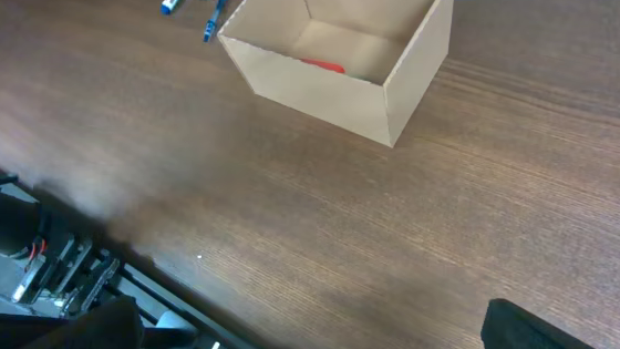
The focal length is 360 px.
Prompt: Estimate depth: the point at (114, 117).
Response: Its depth is about 0.511 metres.

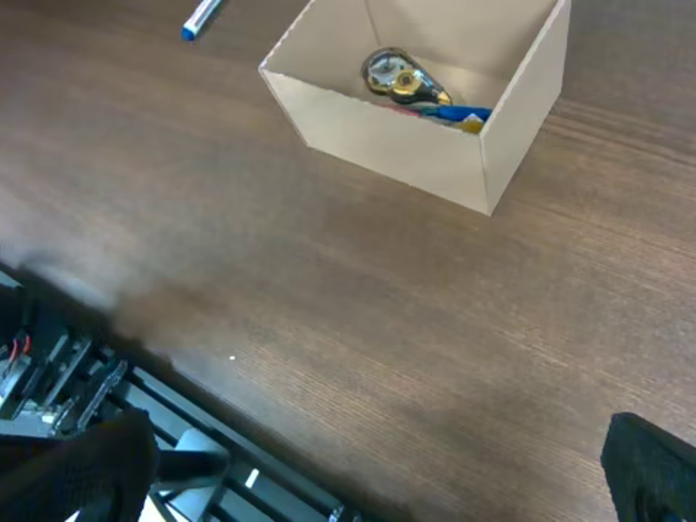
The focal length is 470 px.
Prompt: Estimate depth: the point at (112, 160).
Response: Its depth is about 0.540 metres.

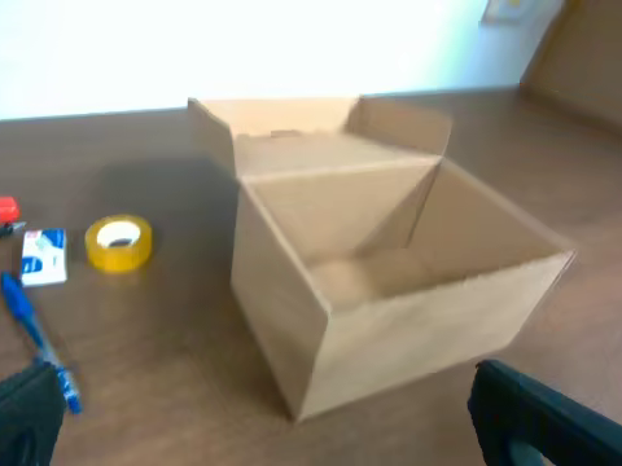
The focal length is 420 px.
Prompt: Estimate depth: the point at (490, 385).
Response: Its depth is about 0.092 metres.

